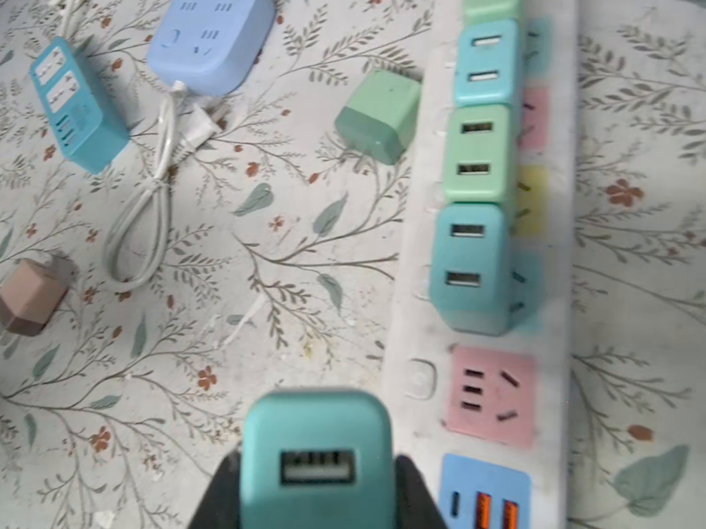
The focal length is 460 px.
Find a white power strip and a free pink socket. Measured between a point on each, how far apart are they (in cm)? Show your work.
White power strip: pixel (560, 101), depth: about 22.7 cm
Free pink socket: pixel (491, 396), depth: about 19.4 cm
Offset across the image: about 13.2 cm
Depth offset = 22.7 - 19.4 = 3.3 cm
Total distance = sqrt(offset across the image^2 + depth offset^2) = sqrt(13.2^2 + 3.3^2) = 13.6 cm
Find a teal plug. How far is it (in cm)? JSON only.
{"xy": [312, 499], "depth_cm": 7.5}
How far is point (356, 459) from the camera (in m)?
0.08
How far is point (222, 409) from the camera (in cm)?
27.9
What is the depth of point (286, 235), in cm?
30.4
